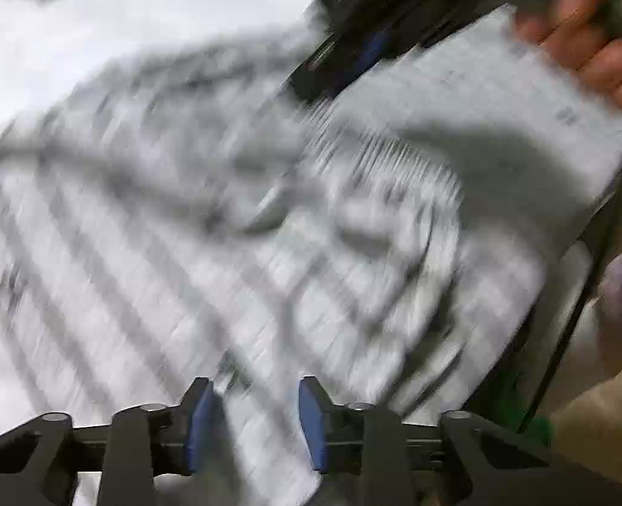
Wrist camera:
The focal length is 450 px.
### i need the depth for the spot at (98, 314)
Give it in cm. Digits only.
18.0

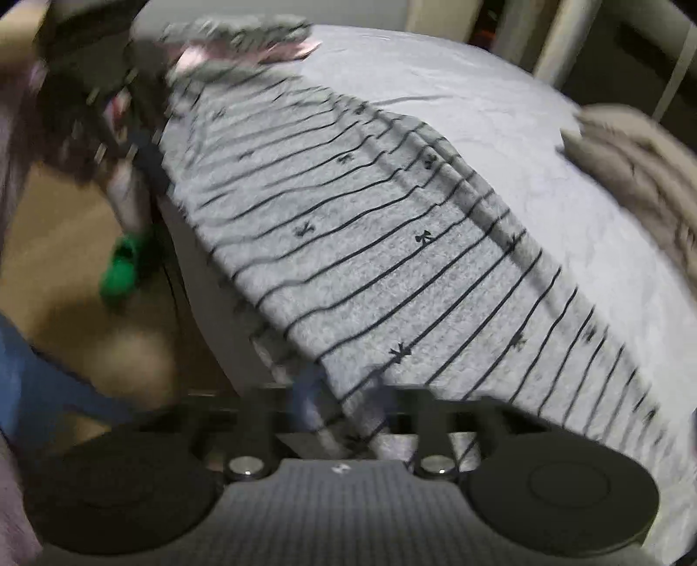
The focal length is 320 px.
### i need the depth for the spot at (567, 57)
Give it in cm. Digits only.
145.5

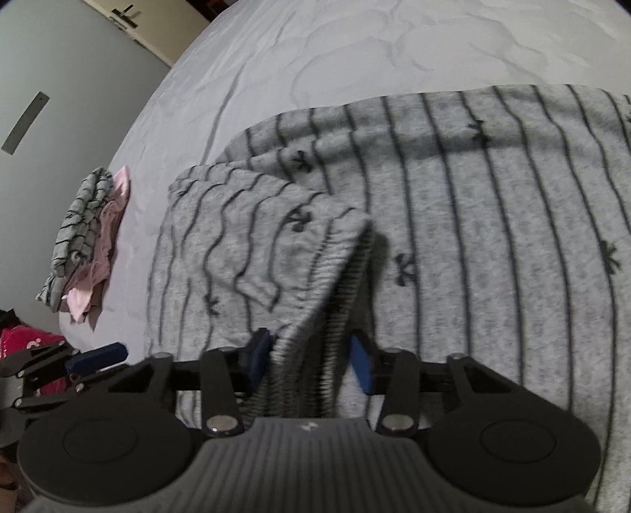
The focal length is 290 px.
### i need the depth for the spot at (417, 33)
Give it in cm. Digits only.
24.3

